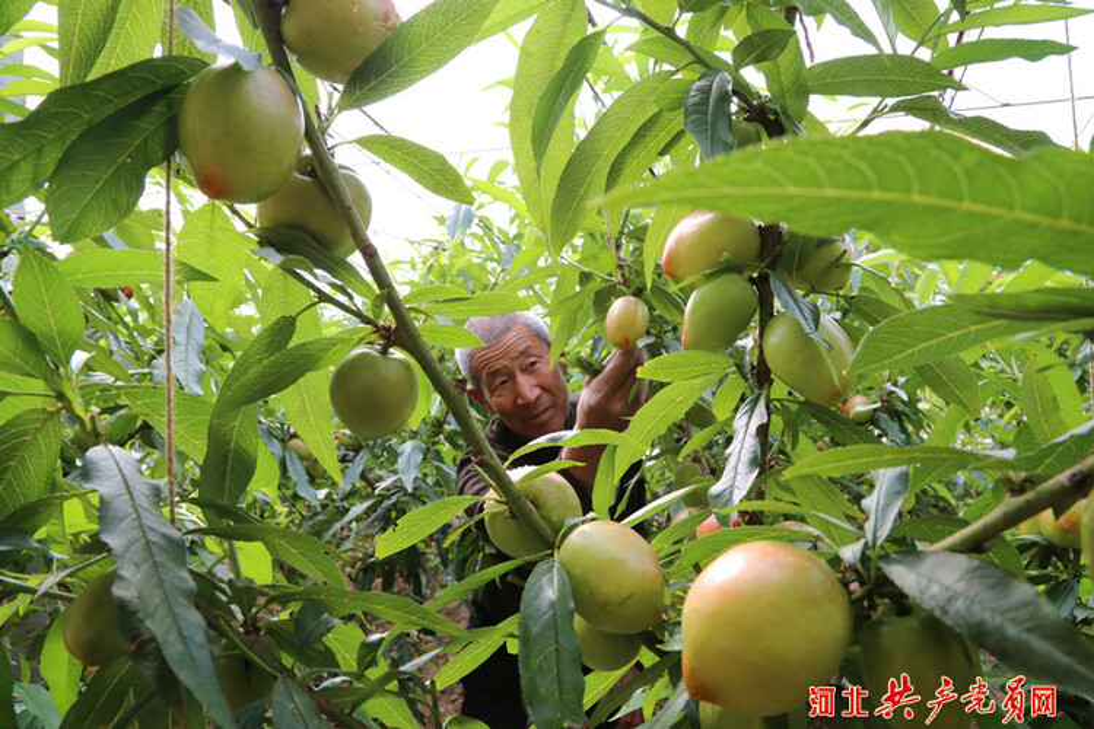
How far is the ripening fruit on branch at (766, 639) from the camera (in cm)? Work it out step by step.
Edge pixels: (763, 540), (763, 716)
Physical size ~ 9.0 cm
Size in the image = 716 - 540 = 176 px
Focal length ~ 760 px
Distance = focal length * physical size / size in the image = 760 * 9.0 / 176 = 38.9 cm
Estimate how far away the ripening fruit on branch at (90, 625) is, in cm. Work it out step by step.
Edge pixels: (92, 580), (105, 665)
Physical size ~ 6.0 cm
Size in the image = sqrt((105 - 92)**2 + (665 - 580)**2) = 86 px
Distance = focal length * physical size / size in the image = 760 * 6.0 / 86 = 53.0 cm
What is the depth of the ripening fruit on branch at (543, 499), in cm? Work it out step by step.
Edge pixels: (483, 512), (583, 512)
Physical size ~ 9.6 cm
Size in the image = 583 - 483 = 100 px
Distance = focal length * physical size / size in the image = 760 * 9.6 / 100 = 73.0 cm
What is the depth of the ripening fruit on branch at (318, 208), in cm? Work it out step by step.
Edge pixels: (257, 207), (356, 246)
Physical size ~ 8.8 cm
Size in the image = sqrt((356 - 257)**2 + (246 - 207)**2) = 106 px
Distance = focal length * physical size / size in the image = 760 * 8.8 / 106 = 63.1 cm
